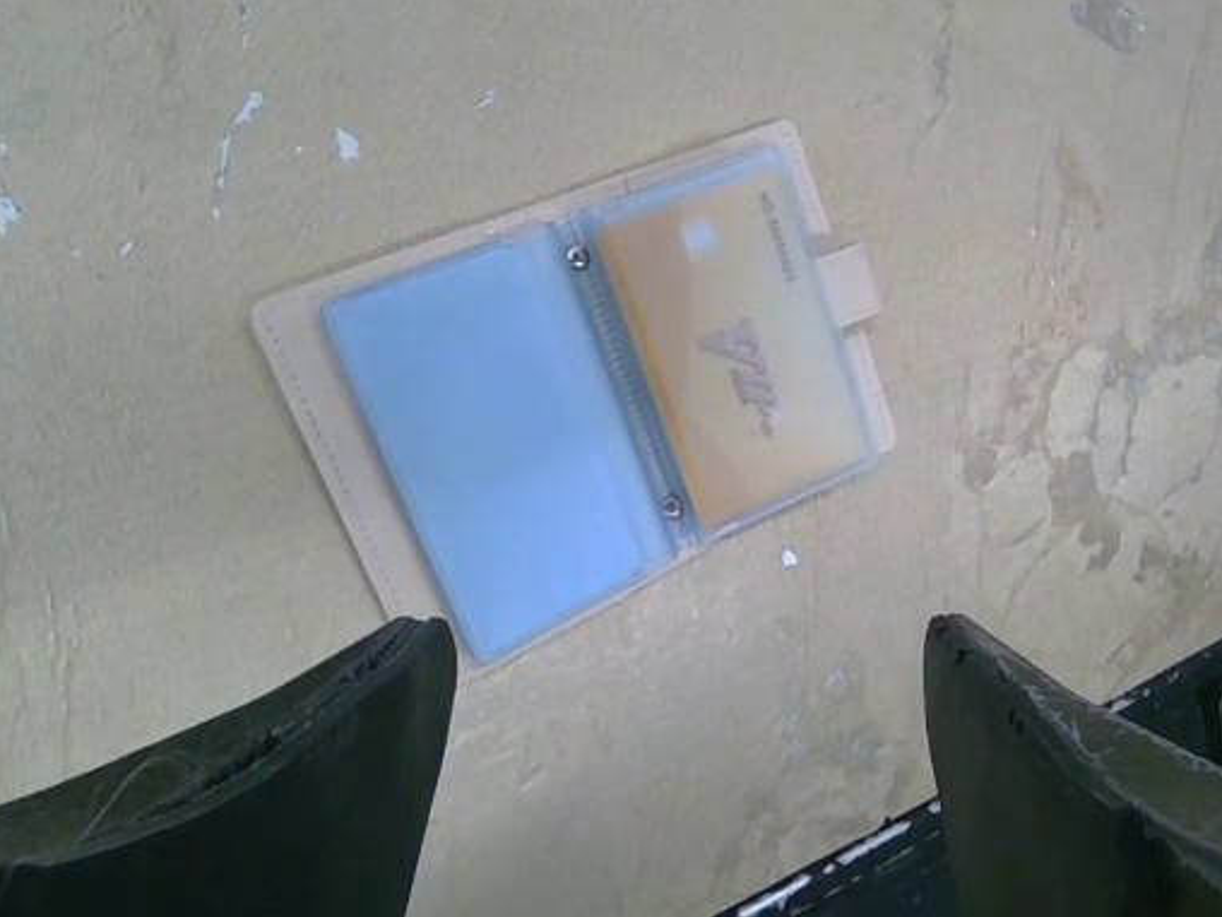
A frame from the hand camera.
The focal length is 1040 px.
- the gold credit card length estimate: 8.7 cm.
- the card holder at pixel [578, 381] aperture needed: 10.1 cm.
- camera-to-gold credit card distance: 27.2 cm.
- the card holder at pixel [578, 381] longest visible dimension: 15.5 cm.
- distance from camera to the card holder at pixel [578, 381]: 26.1 cm.
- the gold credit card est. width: 5.3 cm.
